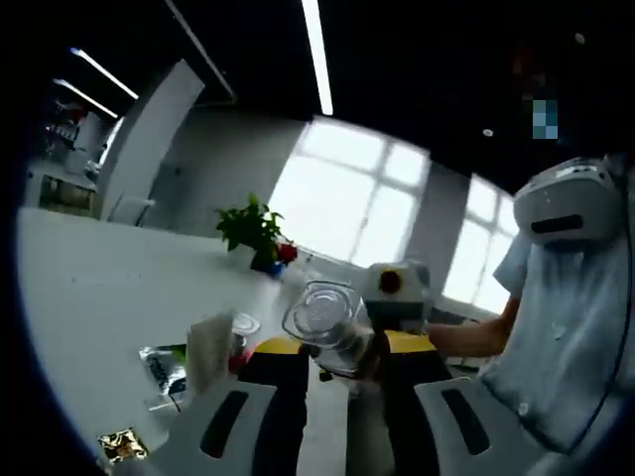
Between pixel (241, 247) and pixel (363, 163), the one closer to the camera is pixel (241, 247).
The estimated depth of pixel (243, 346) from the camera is 0.16 m.
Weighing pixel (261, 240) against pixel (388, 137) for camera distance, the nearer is pixel (261, 240).
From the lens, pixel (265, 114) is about 2.44 m away.
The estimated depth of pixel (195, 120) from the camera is 2.37 m.
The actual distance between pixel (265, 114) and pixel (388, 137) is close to 1.75 m.
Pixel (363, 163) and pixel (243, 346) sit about 2.60 m from each other.
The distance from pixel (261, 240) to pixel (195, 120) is 3.10 m.
